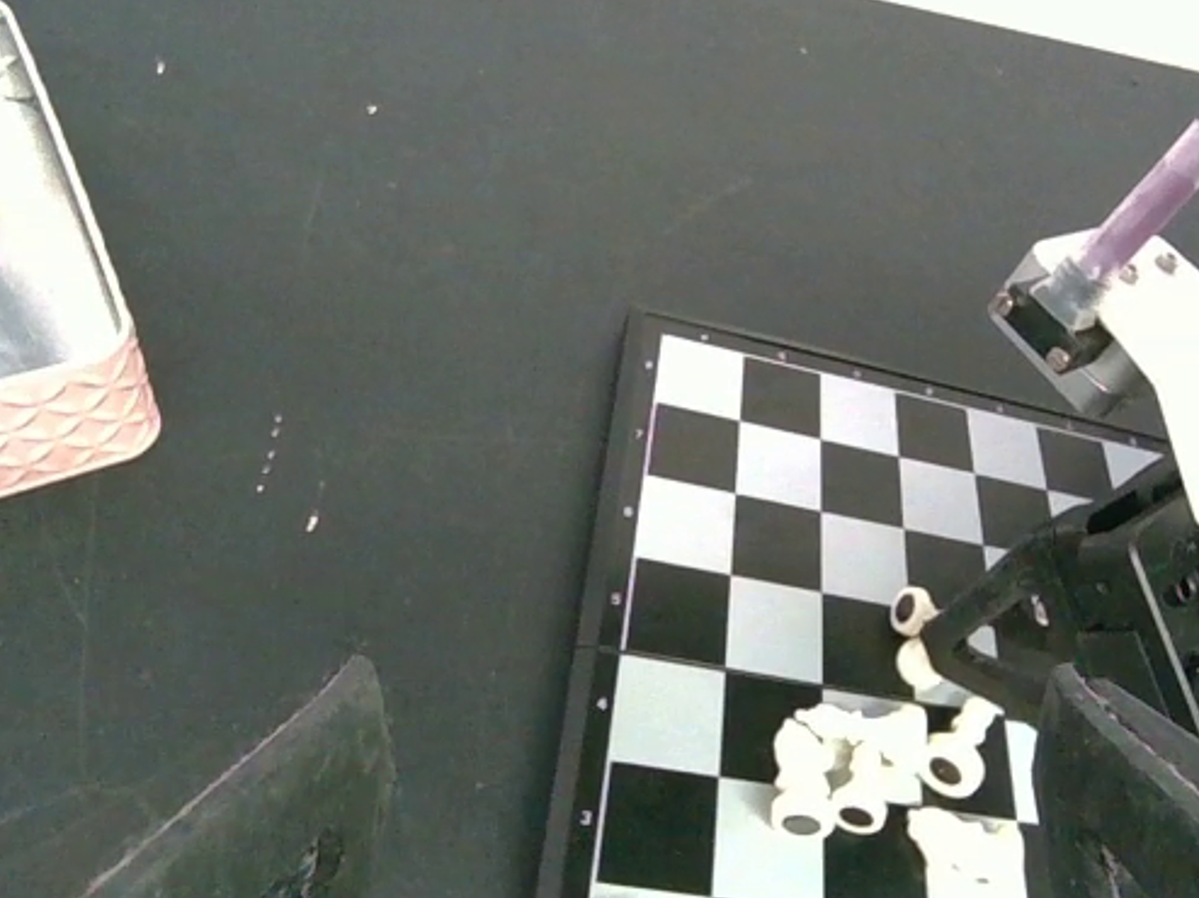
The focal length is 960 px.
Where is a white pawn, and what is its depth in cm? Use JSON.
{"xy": [957, 770], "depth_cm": 27.8}
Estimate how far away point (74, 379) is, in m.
0.256
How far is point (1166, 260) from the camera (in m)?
0.229
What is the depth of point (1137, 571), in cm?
19.5
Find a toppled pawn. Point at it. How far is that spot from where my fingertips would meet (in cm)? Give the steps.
Where the fingertips would meet: pixel (716, 728), depth ≈ 9.6 cm
Toppled pawn: pixel (799, 806), depth ≈ 25.7 cm
Ahead = object depth - fingertip depth = 25.7 - 9.6 = 16.1 cm
Right of the fingertips ≈ 2.4 cm
Down from the fingertips ≈ 7.7 cm
Straight-line distance = √(ahead² + right² + down²) = √(16.1² + 2.4² + 7.7²) = 18.0 cm
